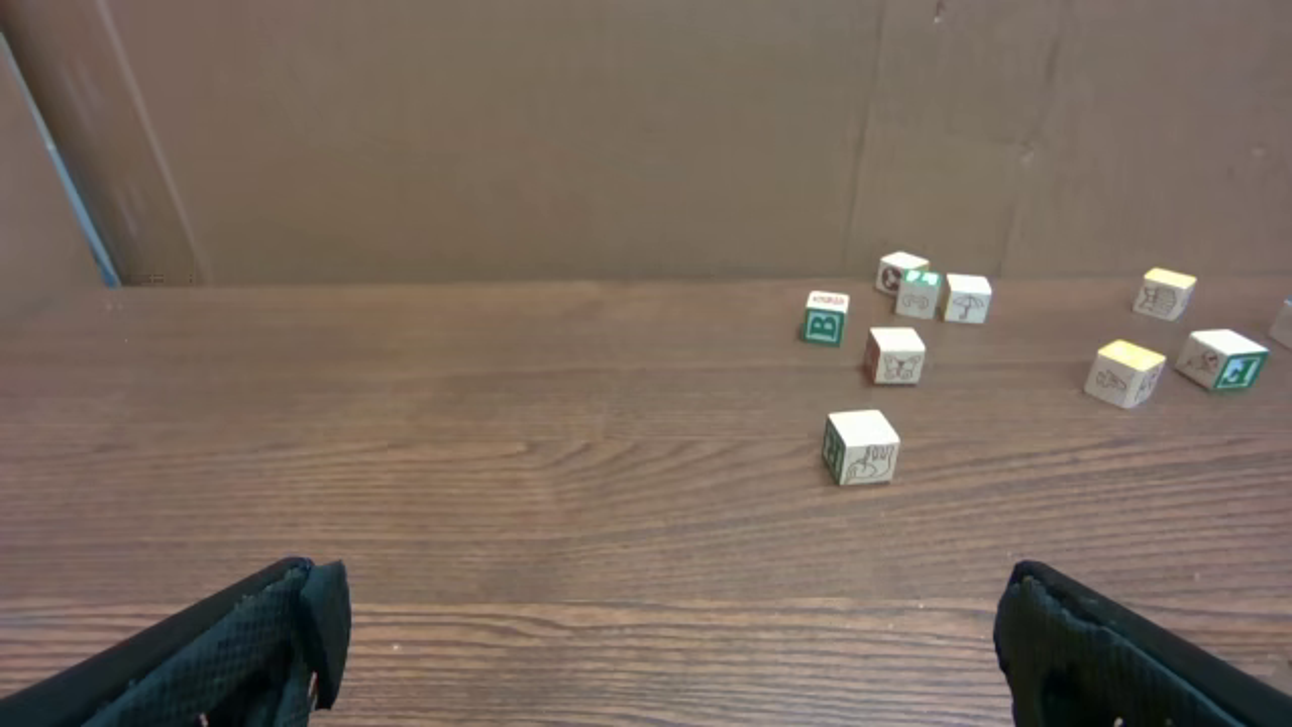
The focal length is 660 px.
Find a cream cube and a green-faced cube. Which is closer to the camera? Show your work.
Cream cube: at (858, 451), depth ~ 34.8 cm
Green-faced cube: at (1222, 356), depth ~ 42.6 cm
Compare the depths: 34.8 < 42.6
Answer: cream cube
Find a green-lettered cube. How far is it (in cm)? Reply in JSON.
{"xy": [921, 283], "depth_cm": 53.0}
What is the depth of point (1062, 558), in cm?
31.1
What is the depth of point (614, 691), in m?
0.260
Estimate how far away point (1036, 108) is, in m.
0.545
